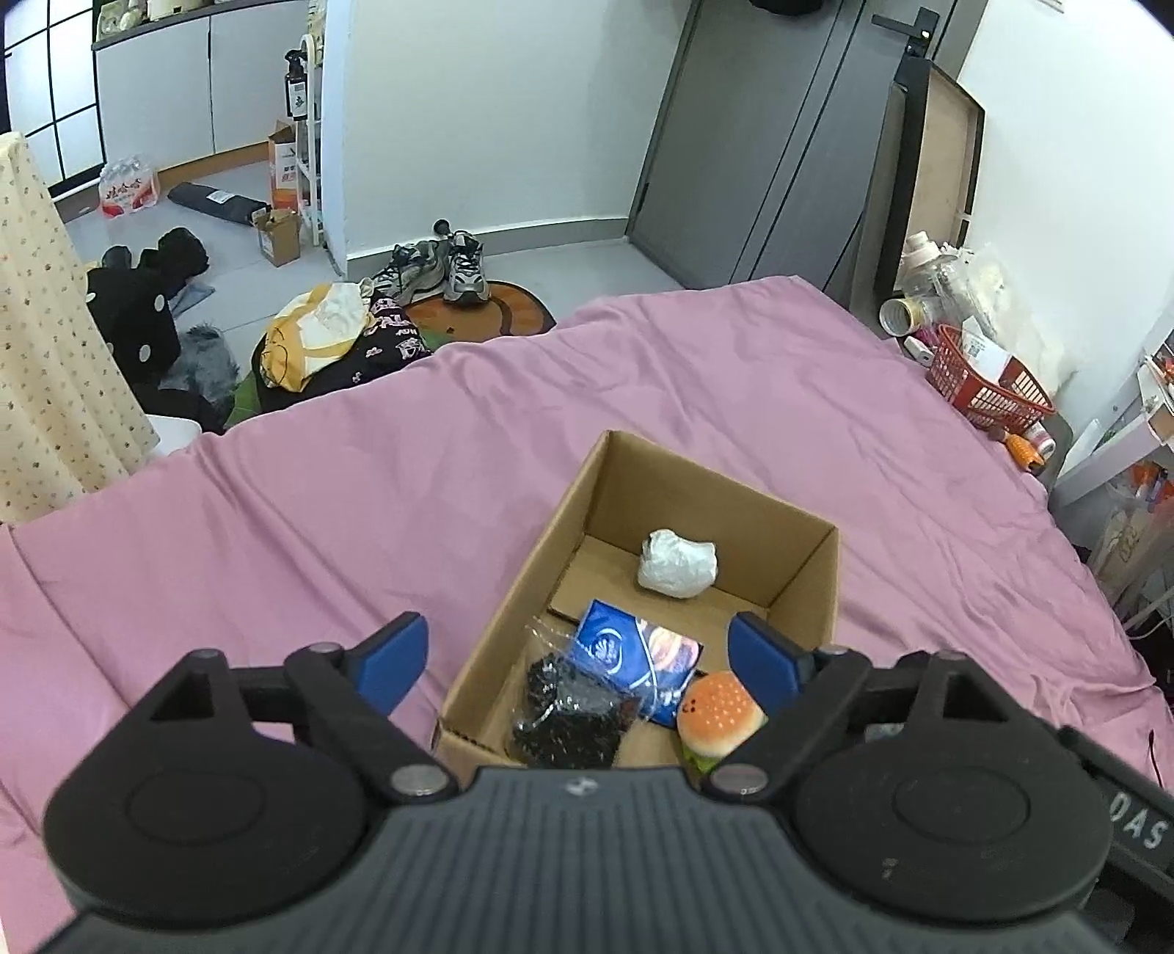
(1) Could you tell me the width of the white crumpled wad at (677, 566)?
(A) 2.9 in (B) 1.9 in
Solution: B
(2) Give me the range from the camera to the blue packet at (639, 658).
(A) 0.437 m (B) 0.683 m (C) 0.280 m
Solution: C
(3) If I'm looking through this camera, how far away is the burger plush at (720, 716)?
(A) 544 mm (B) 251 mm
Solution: B
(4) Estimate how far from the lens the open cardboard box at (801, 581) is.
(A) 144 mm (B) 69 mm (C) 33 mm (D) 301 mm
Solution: D
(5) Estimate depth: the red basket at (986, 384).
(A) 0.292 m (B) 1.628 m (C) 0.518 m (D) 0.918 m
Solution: C
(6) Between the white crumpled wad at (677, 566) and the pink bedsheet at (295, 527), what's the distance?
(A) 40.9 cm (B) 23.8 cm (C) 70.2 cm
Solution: B
